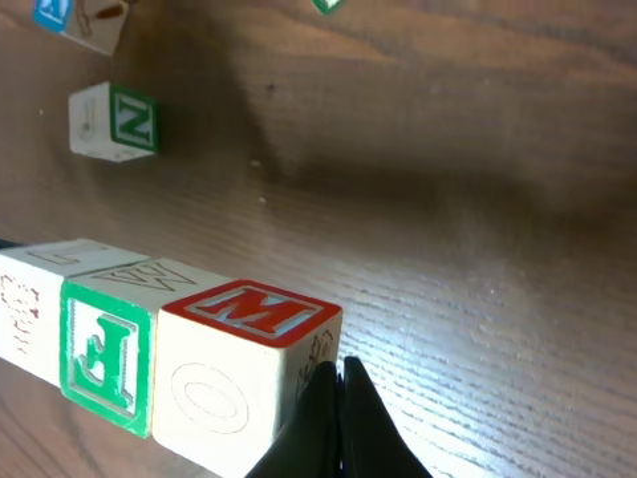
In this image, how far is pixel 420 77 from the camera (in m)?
0.167

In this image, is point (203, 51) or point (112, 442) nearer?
point (203, 51)

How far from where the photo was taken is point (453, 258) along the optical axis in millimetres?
161

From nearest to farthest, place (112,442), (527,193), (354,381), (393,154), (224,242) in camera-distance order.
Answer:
(354,381) → (527,193) → (393,154) → (224,242) → (112,442)

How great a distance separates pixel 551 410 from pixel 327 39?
0.556 feet

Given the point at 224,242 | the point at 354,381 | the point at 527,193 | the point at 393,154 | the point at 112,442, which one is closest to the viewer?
the point at 354,381

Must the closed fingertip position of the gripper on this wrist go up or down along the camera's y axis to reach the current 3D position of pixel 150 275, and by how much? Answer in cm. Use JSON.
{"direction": "up", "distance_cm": 2.5}

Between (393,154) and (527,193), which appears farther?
(393,154)

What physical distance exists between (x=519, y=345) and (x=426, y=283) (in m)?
0.039

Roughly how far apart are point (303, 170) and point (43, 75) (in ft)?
0.669

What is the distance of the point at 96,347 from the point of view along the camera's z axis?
0.099m

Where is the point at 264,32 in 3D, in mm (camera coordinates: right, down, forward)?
(-25, -96, 200)

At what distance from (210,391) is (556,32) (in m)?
0.158

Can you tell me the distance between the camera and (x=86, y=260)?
0.117 meters

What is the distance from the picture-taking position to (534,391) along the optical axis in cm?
14.8

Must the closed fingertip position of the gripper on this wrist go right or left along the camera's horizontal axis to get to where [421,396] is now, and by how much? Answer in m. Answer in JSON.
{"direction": "right", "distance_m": 0.038}

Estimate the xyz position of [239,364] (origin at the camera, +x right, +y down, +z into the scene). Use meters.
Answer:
(-0.015, 0.024, 0.084)

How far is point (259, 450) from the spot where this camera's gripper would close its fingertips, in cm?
1.9

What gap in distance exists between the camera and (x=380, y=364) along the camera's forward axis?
0.173 metres

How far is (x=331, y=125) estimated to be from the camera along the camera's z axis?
18.4cm

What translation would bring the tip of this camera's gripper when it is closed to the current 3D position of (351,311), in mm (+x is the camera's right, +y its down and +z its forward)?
(12, -4, 85)

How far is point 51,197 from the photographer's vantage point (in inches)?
10.65

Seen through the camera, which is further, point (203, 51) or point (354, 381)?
point (203, 51)

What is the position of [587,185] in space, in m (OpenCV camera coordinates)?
(0.090, -0.018, 0.142)

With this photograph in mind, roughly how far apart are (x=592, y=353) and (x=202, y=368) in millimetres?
127

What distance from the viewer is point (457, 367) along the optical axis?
6.29 inches

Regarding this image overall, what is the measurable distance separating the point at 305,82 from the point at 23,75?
216 millimetres
